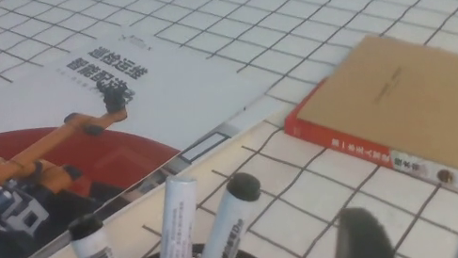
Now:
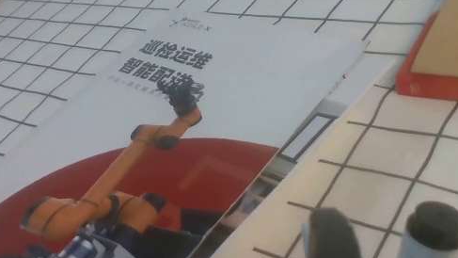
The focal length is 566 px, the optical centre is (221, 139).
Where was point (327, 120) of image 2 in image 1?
[222, 137]
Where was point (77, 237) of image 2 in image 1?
[0, 188]
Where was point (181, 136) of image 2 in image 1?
[106, 127]
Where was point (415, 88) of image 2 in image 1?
[297, 131]
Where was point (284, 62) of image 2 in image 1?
[203, 88]
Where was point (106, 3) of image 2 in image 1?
[68, 8]
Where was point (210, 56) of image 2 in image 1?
[145, 71]
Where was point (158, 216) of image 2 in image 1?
[72, 183]
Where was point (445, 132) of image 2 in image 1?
[309, 167]
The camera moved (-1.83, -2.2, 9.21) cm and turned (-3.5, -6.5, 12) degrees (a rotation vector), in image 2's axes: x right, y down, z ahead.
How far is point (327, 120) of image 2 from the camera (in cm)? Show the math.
Same point in image 1: (222, 137)
Lens distortion: small
Without the rotation = (222, 137) rotated by (3.5, 6.5, -12) degrees = (282, 96)
Shift in x = 282 − 327 = -45 px
Pixels from centre = 282 − 221 = 61 px
Depth = (focal length × move right − pixels from centre × move ahead) ÷ shift = (566 × (-1.83) − 61 × 9.21) ÷ (-45) = (-1035.78 − 561.81) ÷ (-45) = -1597.59 ÷ (-45) = 35.5 cm
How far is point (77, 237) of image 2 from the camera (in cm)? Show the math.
Same point in image 1: (0, 188)
Lens distortion: small
Without the rotation = (0, 188) rotated by (3.5, 6.5, -12) degrees = (82, 189)
Shift in y = 189 − 237 = -48 px
Pixels from centre = 189 − 139 = 50 px
Depth = (focal length × move down − pixels from centre × move ahead) ÷ shift = (566 × (-2.2) − 50 × 9.21) ÷ (-48) = (-1245.2 − 460.5) ÷ (-48) = -1705.7 ÷ (-48) = 35.5 cm
